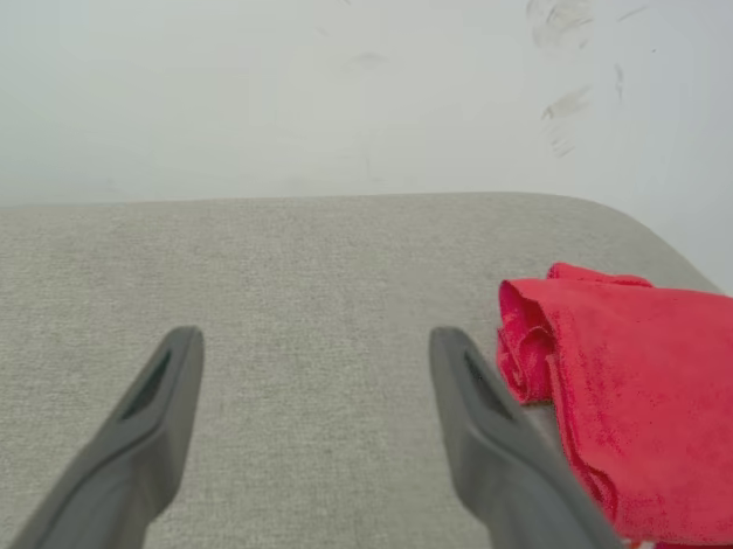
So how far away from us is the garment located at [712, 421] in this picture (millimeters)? 233
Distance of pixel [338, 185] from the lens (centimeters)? 62.7
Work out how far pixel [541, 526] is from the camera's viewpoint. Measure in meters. 0.069
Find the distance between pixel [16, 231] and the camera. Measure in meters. 0.377
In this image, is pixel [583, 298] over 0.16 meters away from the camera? yes
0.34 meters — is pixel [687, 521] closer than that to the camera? yes
